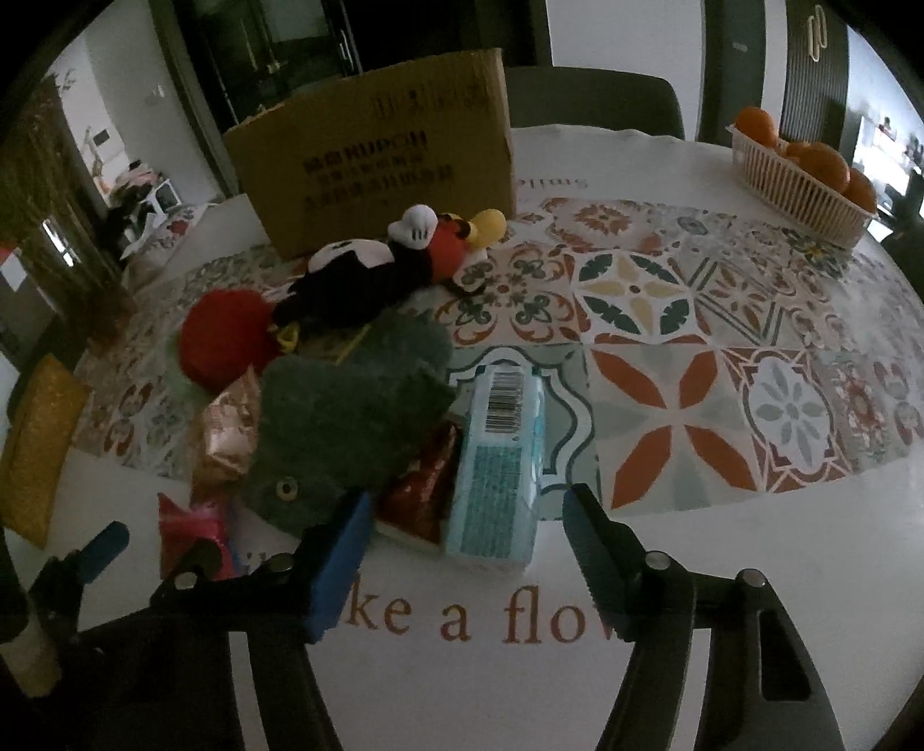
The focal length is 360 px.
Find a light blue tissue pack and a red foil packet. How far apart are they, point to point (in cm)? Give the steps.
Light blue tissue pack: pixel (500, 463), depth ≈ 11.2 cm
Red foil packet: pixel (422, 497), depth ≈ 14.7 cm
Gap in the image plane ≈ 3.7 cm
Depth gap = 14.7 − 11.2 = 3.5 cm
Straight-line distance = √(gap in the image plane² + depth gap²) = √(3.7² + 3.5²) = 5.1 cm
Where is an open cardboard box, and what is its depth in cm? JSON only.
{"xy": [376, 151], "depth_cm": 22.0}
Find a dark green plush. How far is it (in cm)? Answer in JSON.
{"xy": [347, 405], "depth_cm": 14.6}
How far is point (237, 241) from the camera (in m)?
0.385
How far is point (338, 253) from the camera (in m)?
0.193
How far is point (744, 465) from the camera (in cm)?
14.3
